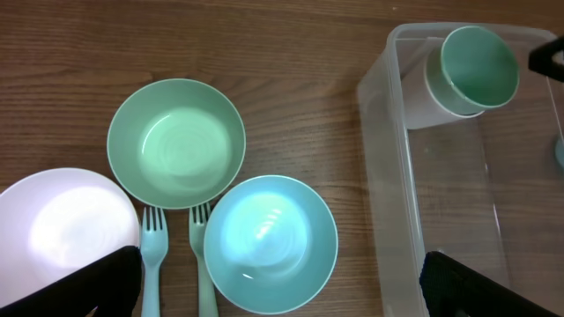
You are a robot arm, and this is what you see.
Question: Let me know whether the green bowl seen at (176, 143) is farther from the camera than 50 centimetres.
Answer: No.

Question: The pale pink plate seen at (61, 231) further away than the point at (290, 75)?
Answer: No.

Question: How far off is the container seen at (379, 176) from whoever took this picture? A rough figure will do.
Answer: 29 centimetres.

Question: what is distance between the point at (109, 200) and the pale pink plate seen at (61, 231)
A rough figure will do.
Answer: 5 centimetres.

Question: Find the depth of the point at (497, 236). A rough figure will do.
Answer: 34 centimetres.

